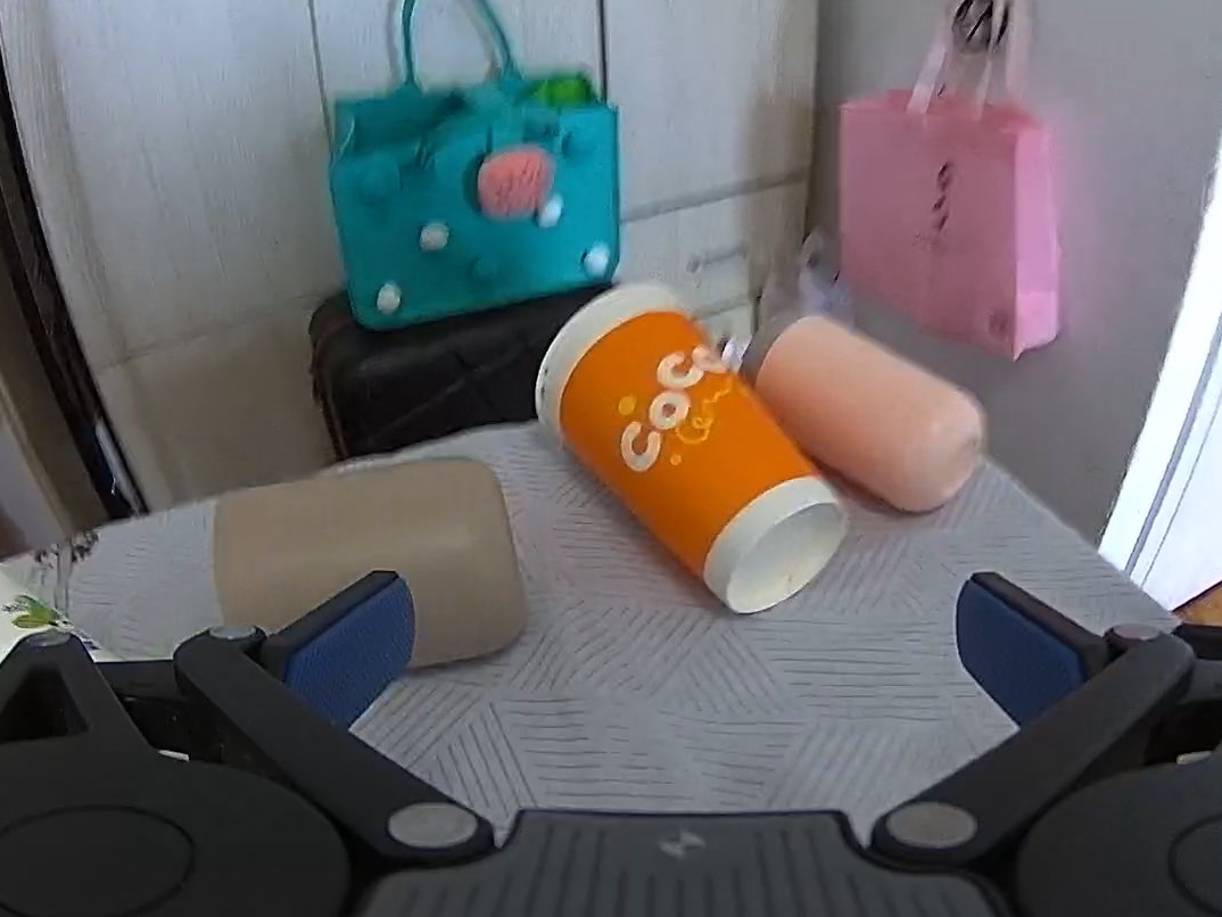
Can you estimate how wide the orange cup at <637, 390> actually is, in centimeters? about 6.8 cm
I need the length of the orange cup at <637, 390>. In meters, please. about 0.151 m
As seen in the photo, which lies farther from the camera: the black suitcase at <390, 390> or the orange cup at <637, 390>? the black suitcase
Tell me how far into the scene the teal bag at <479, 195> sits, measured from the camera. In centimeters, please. about 77.7 cm
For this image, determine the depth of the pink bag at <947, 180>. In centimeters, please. about 91.6 cm
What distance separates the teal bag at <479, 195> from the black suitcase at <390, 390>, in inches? about 8.5 in
